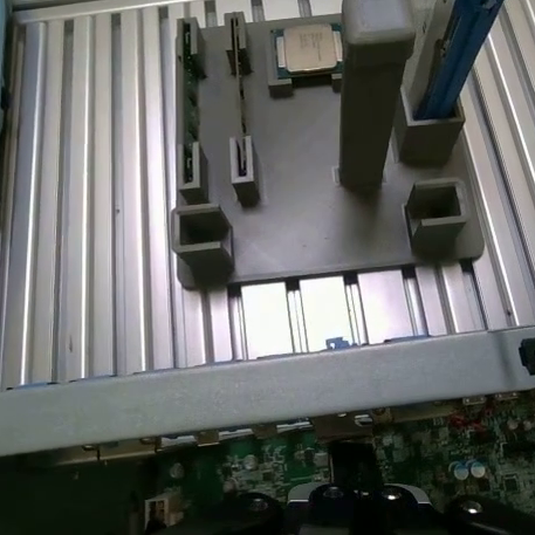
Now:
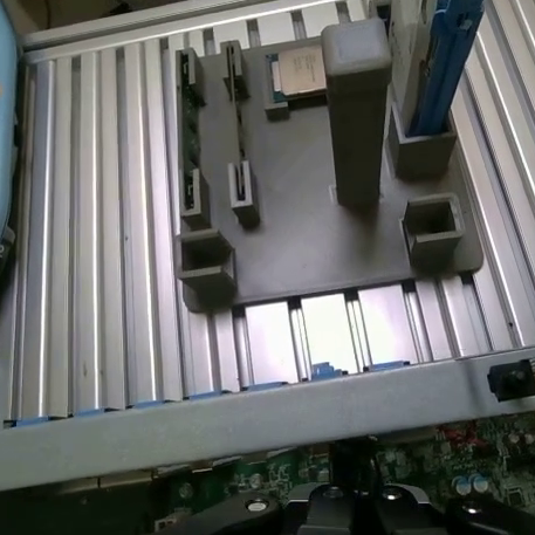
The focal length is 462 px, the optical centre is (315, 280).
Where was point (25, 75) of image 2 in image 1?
[13, 35]
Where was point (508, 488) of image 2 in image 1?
[504, 474]
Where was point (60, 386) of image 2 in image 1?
[44, 361]
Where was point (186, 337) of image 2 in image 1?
[179, 314]
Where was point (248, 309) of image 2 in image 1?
[244, 289]
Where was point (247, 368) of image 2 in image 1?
[242, 348]
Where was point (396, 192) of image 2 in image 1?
[399, 176]
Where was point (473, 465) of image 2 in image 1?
[470, 451]
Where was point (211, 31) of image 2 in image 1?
[213, 2]
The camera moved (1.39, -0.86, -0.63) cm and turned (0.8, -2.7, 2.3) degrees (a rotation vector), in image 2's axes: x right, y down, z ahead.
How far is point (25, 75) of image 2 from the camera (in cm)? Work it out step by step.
Match in image 1: (13, 35)
Lens distortion: small
Corrected for the turn = (13, 35) rotated by (-0.8, 2.7, -2.3) degrees = (36, 62)
Parallax in y = 62 - 75 = -13 px
Pixels from centre = 62 - 280 = -218 px
Depth = (focal length * move down - pixels from centre * move ahead) / parallax = (462 * (-0.86) - (-218) * (-0.63)) / (-13) = (-397.32 - 137.34) / (-13) = -534.66 / (-13) = 41.1 cm
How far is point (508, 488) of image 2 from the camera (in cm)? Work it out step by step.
Match in image 1: (504, 474)
Lens distortion: small
Corrected for the turn = (504, 474) rotated by (-0.8, 2.7, -2.3) degrees = (539, 477)
Parallax in x = 539 - 508 = 31 px
Pixels from centre = 539 - 315 = 224 px
Depth = (focal length * move right - pixels from centre * move ahead) / parallax = (462 * 1.39 - 224 * (-0.63)) / 31 = (642.18 - (-141.12)) / 31 = 783.3 / 31 = 25.3 cm
